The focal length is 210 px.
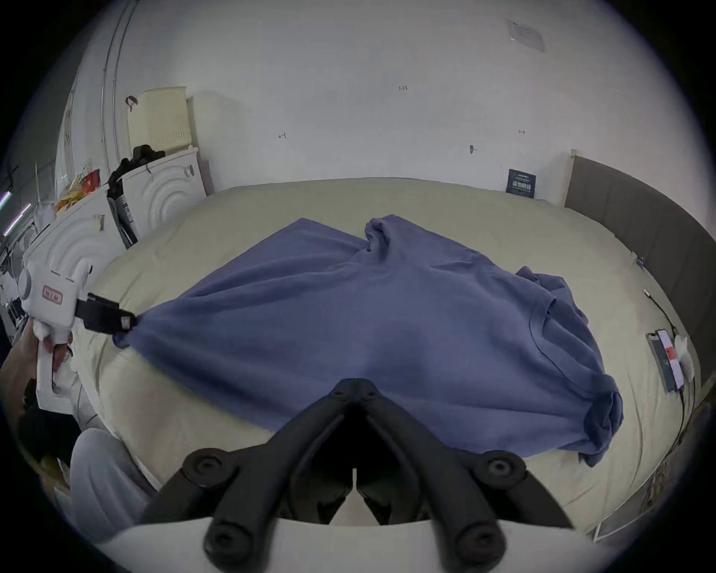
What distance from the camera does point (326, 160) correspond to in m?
0.97

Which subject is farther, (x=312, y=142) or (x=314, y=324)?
(x=312, y=142)

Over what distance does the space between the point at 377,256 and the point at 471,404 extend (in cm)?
21.7

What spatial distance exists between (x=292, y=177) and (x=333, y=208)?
735 millimetres

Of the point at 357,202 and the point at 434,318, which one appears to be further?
the point at 357,202

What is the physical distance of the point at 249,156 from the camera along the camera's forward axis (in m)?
1.00

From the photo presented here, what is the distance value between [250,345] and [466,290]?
0.25m

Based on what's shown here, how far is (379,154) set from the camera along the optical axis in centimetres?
90.6

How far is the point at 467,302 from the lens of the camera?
0.729 feet

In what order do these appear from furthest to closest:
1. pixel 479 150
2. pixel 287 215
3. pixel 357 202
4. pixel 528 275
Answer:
pixel 479 150 → pixel 357 202 → pixel 287 215 → pixel 528 275

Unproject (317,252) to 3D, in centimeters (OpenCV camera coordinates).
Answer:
(-6.0, -5.1, 30.6)

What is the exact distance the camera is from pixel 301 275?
0.841 ft

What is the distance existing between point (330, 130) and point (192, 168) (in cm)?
88.1

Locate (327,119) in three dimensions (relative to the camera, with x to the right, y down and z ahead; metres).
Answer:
(-0.150, -0.830, 0.835)

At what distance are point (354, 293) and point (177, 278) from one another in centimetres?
36.3

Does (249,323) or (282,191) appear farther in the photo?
(282,191)

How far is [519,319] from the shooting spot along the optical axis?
0.646 ft

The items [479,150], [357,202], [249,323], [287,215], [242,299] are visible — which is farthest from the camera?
[479,150]

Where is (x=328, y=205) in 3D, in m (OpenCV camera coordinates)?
(-0.082, -0.224, 0.554)

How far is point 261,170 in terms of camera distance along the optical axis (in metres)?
1.05

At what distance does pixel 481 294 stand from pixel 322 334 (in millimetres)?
187

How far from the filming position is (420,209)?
1.655 feet

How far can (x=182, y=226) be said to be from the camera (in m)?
0.59
